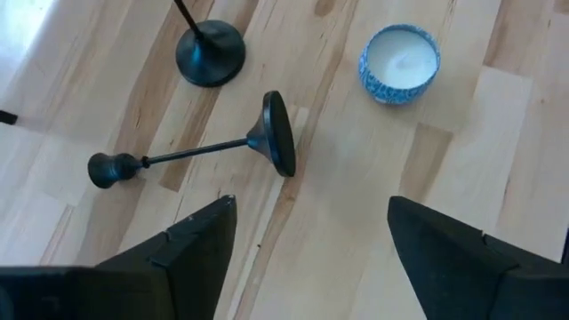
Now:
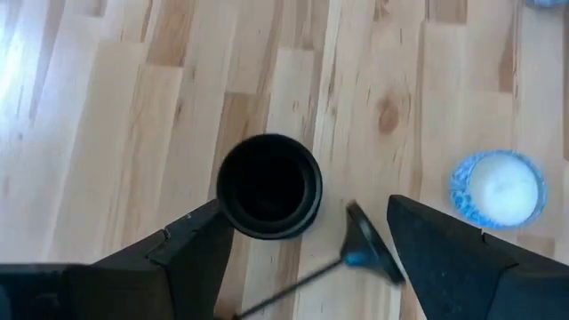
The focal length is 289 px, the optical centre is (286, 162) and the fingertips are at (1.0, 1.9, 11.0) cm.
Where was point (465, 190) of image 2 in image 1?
[366, 67]
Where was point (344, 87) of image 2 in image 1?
out of view
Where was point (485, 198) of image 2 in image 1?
[386, 73]
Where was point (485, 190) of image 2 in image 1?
[387, 67]
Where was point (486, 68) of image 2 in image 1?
out of view
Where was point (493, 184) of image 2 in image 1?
[395, 60]
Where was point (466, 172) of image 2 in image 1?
[367, 50]
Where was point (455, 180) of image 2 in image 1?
[362, 60]
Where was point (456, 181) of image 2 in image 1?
[362, 60]
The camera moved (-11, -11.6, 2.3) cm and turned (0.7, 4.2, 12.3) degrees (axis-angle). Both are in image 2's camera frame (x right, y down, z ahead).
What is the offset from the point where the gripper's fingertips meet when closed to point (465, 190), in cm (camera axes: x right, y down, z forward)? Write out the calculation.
In image 1: (366, 67)
Lens distortion: small
Corrected for the turn = (366, 67) rotated by (-0.7, -4.2, -12.3) degrees = (322, 60)
Disparity in x = 322 − 465 = -143 px
Pixels from centre = 322 − 286 = 36 px
Depth = (focal length × move right − pixels from centre × move ahead) / disparity = (289 × (-11) − 36 × 2.3) / (-143) = (-3179 − 82.8) / (-143) = -3261.8 / (-143) = 22.8 cm
Right of the camera ≈ 14.3 cm
Down from the camera ≈ 2.3 cm
Offset = (right, down, depth) − fingertips = (14.3, 2.3, 22.8) − (1.0, 1.9, 11.0) = (13.3, 0.4, 11.8) cm
Between the fingers? no
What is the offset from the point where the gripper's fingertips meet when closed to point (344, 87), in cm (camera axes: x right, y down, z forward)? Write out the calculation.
In image 1: out of view, so can't triangulate
Estimated depth ≈ 27.0 cm
Right of the camera = (x − centre x) × depth / focal length = (344 − 286) × 27.0 / 289 = 5.4 cm
Down from the camera = (y − centre y) × depth / focal length = (87 − 162) × 27.0 / 289 = -7.0 cm
Offset = (right, down, depth) − fingertips = (5.4, -7.0, 27.0) − (1.0, 1.9, 11.0) = (4.4, -8.9, 16.0) cm
Between the fingers? no
